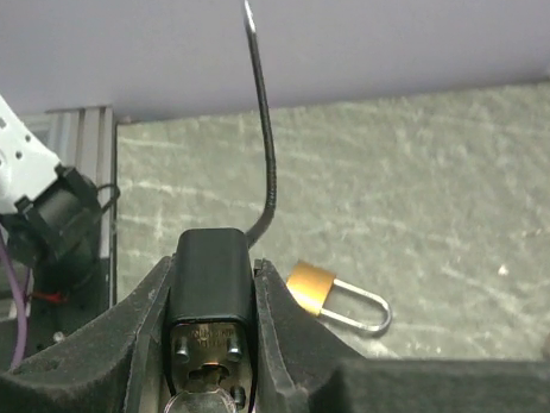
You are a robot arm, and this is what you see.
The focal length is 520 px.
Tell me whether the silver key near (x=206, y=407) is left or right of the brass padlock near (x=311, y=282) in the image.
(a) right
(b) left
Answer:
b
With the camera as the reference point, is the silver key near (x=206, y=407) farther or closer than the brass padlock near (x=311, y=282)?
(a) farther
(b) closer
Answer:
b
